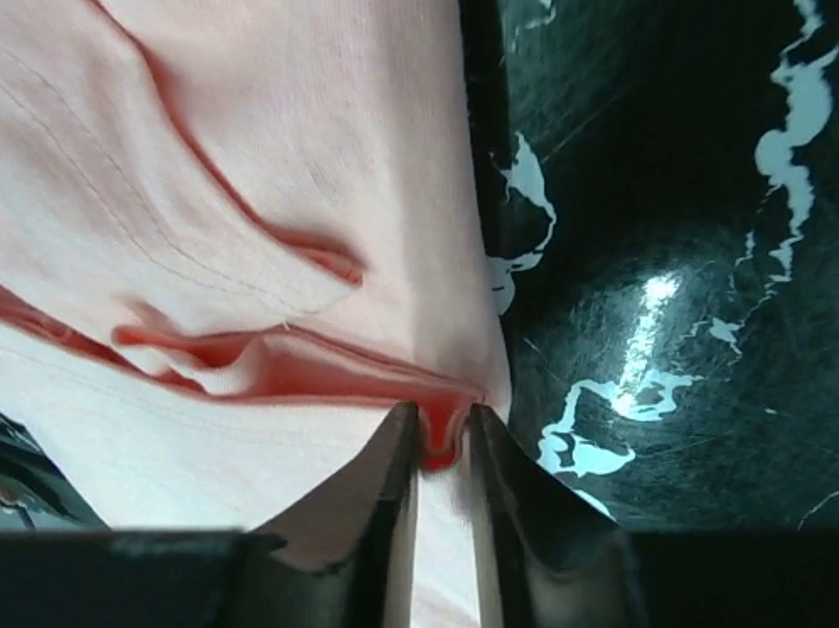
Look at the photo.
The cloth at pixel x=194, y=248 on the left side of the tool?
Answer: Yes.
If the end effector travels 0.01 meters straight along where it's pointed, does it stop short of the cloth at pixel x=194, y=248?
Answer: Yes.
